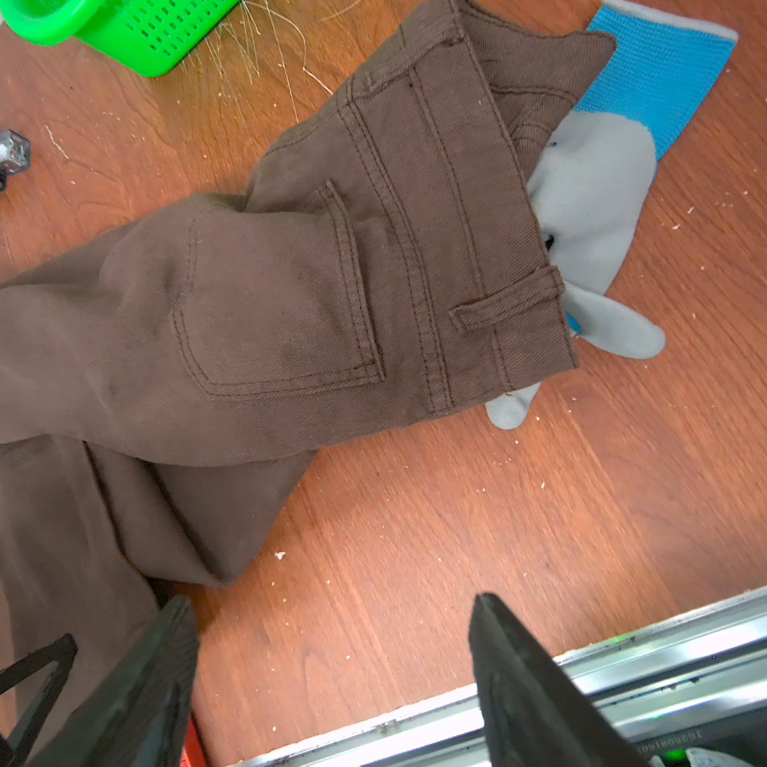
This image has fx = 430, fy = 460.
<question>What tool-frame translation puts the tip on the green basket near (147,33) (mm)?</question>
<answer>Left by 138 millimetres / up by 157 millimetres / forward by 337 millimetres</answer>
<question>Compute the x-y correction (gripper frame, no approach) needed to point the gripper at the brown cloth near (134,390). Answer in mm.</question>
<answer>Left by 127 millimetres / down by 45 millimetres</answer>
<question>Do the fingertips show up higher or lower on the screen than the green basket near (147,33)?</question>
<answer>Lower</answer>
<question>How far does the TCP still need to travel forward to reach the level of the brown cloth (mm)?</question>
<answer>182 millimetres</answer>
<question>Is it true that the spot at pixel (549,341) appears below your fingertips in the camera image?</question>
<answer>No</answer>
